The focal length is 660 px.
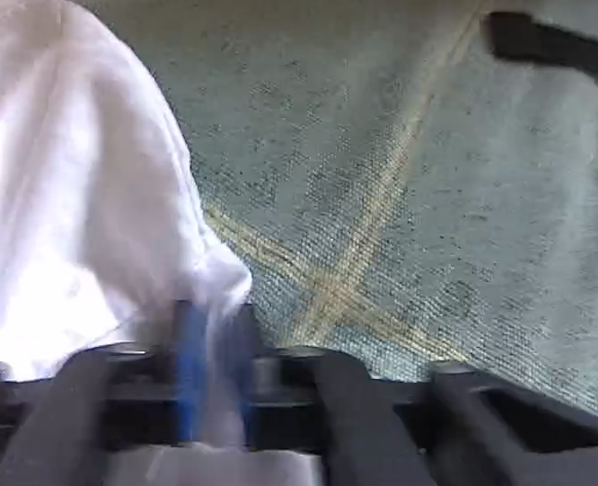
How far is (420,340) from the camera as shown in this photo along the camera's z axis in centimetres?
17.3

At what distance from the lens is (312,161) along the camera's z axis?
200 mm

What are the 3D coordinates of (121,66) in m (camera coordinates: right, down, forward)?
(-0.046, -0.046, 0.166)

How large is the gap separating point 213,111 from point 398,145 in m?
0.059

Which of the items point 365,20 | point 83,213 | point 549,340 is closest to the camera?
point 83,213

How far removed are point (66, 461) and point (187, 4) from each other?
0.205m

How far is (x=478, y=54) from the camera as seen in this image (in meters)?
0.241

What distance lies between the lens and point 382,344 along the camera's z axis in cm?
17.1

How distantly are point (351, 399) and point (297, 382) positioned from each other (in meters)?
0.014

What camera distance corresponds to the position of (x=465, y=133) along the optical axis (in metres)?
0.217

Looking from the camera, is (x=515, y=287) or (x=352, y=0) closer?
(x=515, y=287)

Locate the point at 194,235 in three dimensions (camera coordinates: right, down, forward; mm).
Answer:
(-23, -1, 144)

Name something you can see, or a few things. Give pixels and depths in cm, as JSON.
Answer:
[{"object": "bed", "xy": [416, 107], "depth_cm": 22.0}]

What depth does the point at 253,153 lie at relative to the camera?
19.8 centimetres

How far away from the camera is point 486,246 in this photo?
19.3 centimetres

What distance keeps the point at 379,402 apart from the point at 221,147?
127mm

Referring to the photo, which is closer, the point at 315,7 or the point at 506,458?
the point at 506,458

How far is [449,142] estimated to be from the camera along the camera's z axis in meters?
0.213
